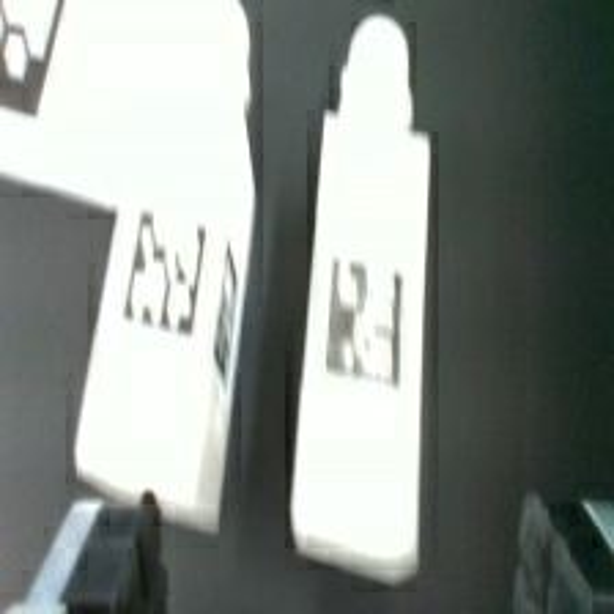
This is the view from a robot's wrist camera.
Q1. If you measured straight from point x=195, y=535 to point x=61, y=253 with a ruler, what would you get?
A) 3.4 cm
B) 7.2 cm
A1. B

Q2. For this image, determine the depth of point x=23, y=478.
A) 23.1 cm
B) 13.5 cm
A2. B

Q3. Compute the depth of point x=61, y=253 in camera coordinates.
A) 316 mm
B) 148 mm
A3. B

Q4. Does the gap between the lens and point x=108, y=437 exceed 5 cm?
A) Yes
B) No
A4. A

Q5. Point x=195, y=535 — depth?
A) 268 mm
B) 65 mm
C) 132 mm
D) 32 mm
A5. C

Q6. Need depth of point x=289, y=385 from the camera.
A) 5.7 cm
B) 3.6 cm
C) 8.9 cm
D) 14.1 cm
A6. D

